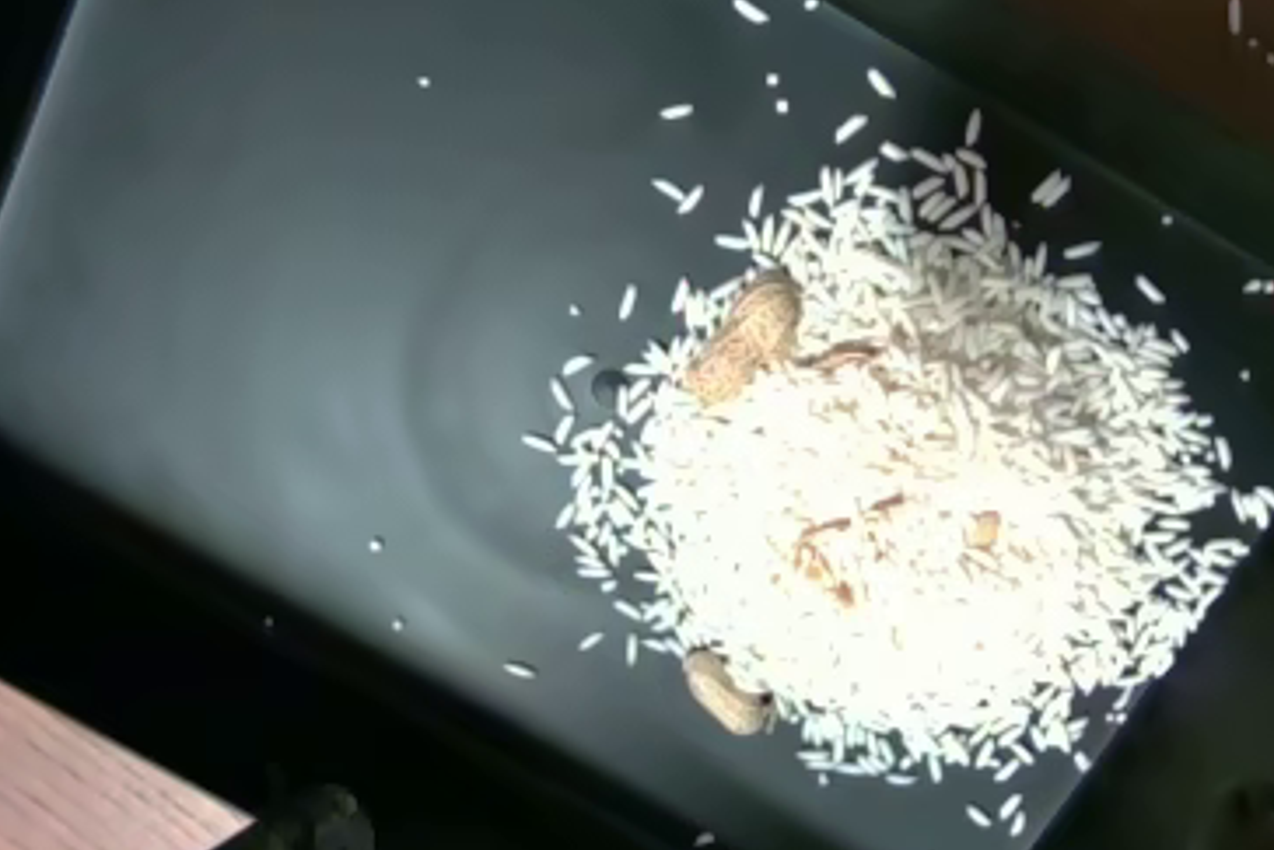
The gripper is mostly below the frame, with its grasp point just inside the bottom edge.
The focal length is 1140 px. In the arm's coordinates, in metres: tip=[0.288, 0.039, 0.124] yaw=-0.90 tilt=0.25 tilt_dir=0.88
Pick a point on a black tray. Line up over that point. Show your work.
Black tray: pixel (211, 365)
Where the gripper would land: (805, 480)
Gap right in the picture ≈ -0.121 m
Gap up in the picture ≈ 0.020 m
Picture right, in the arm's axes = (cos(yaw), sin(yaw)) = (cos(-0.90), sin(-0.90)) = (0.622, -0.783)
Picture up, in the arm's axes = (-sin(yaw), cos(yaw)) = (0.783, 0.622)
Move = gap right * picture right + gap up * picture up = -0.121 * (0.622, -0.783) + 0.020 * (0.783, 0.622) = (-0.060, 0.107) m
Target = tip + move = (0.288, 0.039) + (-0.060, 0.107) = (0.228, 0.146) m
Length of the move = sqrt((-0.060)^2 + 0.107^2) = 0.123 m
Lined up before moving (within 0.02 m)? 0.123 >= 0.02, so no
